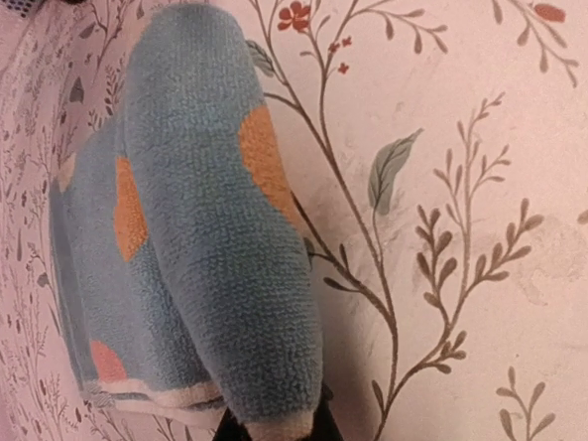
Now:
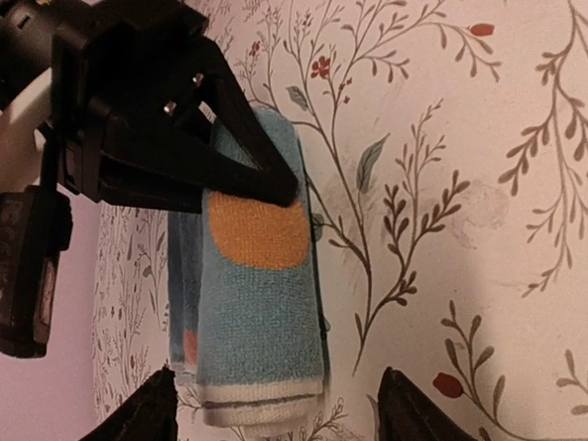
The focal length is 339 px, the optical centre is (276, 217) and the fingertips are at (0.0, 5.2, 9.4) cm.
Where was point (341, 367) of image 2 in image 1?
[352, 440]
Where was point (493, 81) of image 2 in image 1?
[570, 85]
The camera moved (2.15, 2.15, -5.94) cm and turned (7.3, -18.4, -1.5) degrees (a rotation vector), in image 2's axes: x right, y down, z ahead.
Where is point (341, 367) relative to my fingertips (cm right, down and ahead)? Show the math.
Same point in image 1: (352, 440)
Lens distortion: too large to triangulate
Depth ≈ 12.8 cm
Right of the camera ≈ 2.7 cm
Down from the camera ≈ 6.1 cm
From the fingertips = (right, down, depth) - fingertips = (2.7, 6.1, 12.8) - (0.0, 5.2, 9.4) = (2.7, 0.9, 3.4) cm
Between the fingers? no
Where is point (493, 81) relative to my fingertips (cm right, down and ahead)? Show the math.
Same point in image 1: (570, 85)
Lens distortion: too large to triangulate
Depth ≈ 9.9 cm
Right of the camera ≈ 7.9 cm
Down from the camera ≈ -4.9 cm
From the fingertips = (right, down, depth) - fingertips = (7.9, -4.9, 9.9) - (0.0, 5.2, 9.4) = (7.9, -10.1, 0.5) cm
Between the fingers? no
